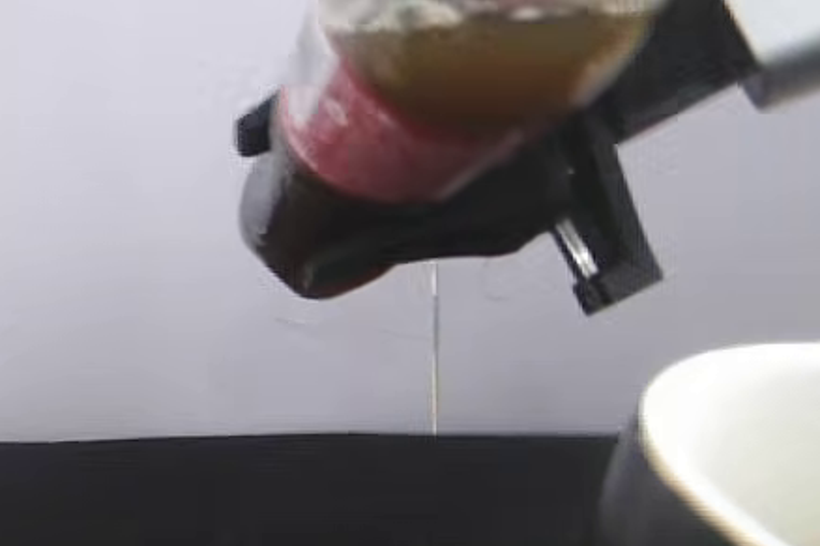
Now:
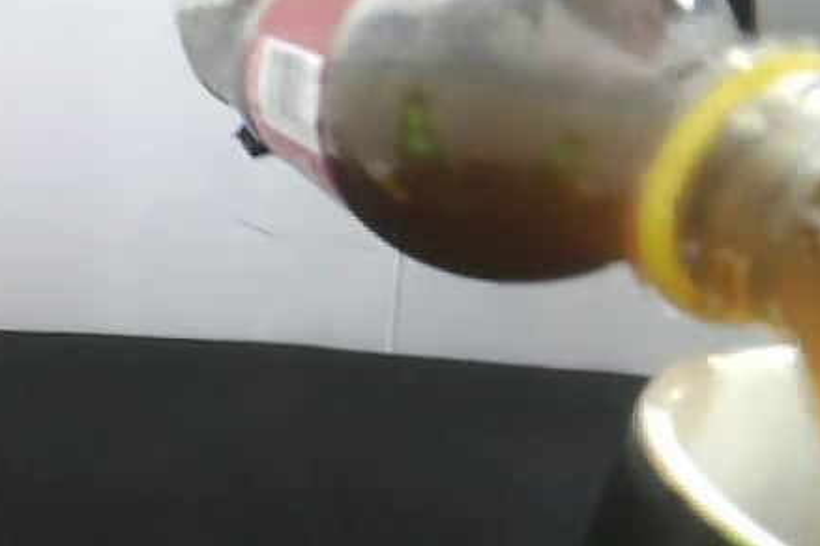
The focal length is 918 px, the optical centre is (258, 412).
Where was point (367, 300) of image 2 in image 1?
[409, 383]
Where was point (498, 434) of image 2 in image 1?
[545, 510]
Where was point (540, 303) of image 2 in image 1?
[580, 373]
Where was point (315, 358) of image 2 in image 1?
[363, 444]
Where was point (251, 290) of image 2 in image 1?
[297, 384]
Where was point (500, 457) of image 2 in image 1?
[547, 534]
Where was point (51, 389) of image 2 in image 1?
[113, 498]
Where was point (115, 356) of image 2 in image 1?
[172, 458]
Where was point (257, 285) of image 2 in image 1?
[302, 378]
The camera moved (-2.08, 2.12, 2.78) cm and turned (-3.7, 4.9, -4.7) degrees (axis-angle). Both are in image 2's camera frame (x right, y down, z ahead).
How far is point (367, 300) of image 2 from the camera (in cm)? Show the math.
Match in image 1: (409, 383)
Lens distortion: small
With the camera's turn undone = (409, 383) rotated by (3.7, -4.9, 4.7) degrees = (334, 333)
Parallax in x = 334 - 367 = -33 px
Pixels from centre = 334 - 258 = 76 px
Depth = (focal length · move right - pixels from centre · move ahead) / parallax = (918 · (-2.08) - 76 · 2.78) / (-33) = (-1909.44 - 211.28) / (-33) = -2120.72 / (-33) = 64.3 cm
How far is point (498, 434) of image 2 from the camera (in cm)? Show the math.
Match in image 1: (545, 510)
Lens distortion: small
With the camera's turn undone = (545, 510) rotated by (3.7, -4.9, 4.7) degrees = (453, 468)
Parallax in x = 453 - 498 = -45 px
Pixels from centre = 453 - 258 = 195 px
Depth = (focal length · move right - pixels from centre · move ahead) / parallax = (918 · (-2.08) - 195 · 2.78) / (-45) = (-1909.44 - 542.1) / (-45) = -2451.54 / (-45) = 54.5 cm
